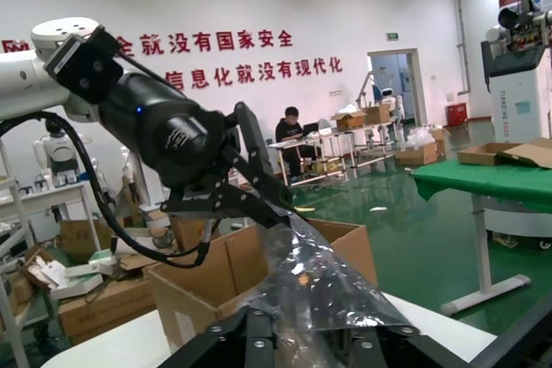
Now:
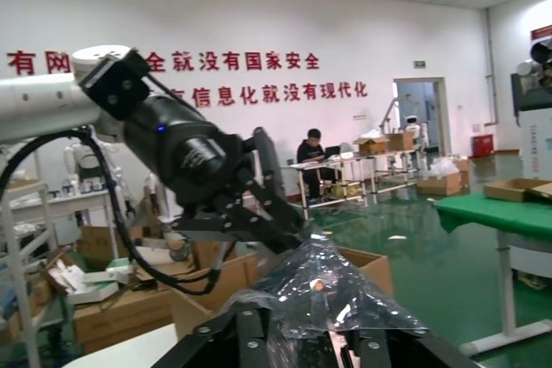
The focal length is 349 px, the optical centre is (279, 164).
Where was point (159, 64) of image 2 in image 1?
[127, 48]
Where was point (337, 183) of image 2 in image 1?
[317, 159]
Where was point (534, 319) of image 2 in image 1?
[508, 275]
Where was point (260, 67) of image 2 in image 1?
[232, 47]
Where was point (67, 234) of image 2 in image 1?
[45, 230]
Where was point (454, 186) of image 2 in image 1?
[431, 155]
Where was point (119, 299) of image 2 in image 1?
[104, 290]
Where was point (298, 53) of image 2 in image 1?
[270, 31]
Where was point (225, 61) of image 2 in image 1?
[196, 42]
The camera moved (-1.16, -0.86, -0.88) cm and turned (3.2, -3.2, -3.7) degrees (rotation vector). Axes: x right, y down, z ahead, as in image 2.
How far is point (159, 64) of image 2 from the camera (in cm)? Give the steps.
Same point in image 1: (127, 48)
Lens distortion: small
Corrected for the turn = (127, 48) rotated by (-3.2, 3.2, 3.7) degrees = (159, 63)
Shift in y = 63 - 64 = -1 px, too small to triangulate
Estimated depth ≈ 469.7 cm
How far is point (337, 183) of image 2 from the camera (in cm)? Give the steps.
Same point in image 1: (317, 159)
Lens distortion: small
Corrected for the turn = (317, 159) rotated by (-3.2, 3.2, 3.7) degrees = (337, 182)
Shift in y = 182 - 183 = -1 px, too small to triangulate
Estimated depth ≈ 503.8 cm
